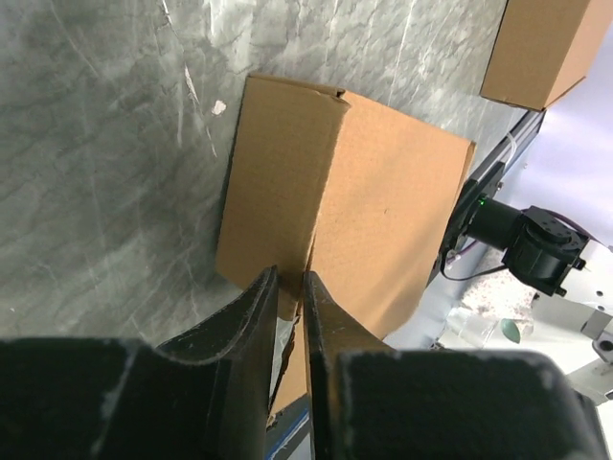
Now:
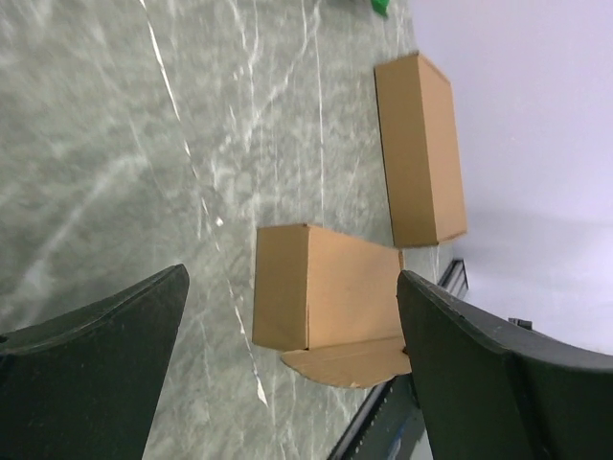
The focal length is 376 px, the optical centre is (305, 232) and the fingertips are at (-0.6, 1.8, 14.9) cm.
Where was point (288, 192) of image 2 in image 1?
[352, 28]
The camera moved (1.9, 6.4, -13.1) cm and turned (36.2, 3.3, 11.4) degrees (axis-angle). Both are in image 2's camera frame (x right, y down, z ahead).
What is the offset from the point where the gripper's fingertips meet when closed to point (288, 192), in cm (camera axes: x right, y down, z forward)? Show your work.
In image 1: (352, 28)
Lens distortion: small
Corrected for the turn = (352, 28) rotated by (-36.2, -3.3, -11.4) degrees = (312, 279)
Shift in y = 279 - 192 = 87 px
Pixels from centre = 279 - 232 = 47 px
Depth = (focal length × move down - pixels from centre × move ahead) / shift = (376 × 6.4 - 47 × (-13.1)) / 87 = (2406.4 - (-615.7)) / 87 = 3022.1 / 87 = 34.7 cm
Right of the camera = (x - centre x) × depth / focal length = (288 - 305) × 34.7 / 376 = -1.6 cm
Down from the camera = (y - centre y) × depth / focal length = (192 - 232) × 34.7 / 376 = -3.7 cm
From the fingertips = (right, down, depth) - fingertips = (-1.6, -3.7, 34.7) - (-0.6, 1.8, 14.9) = (-1.0, -5.5, 19.8) cm
Is that point where the fingertips would close? no
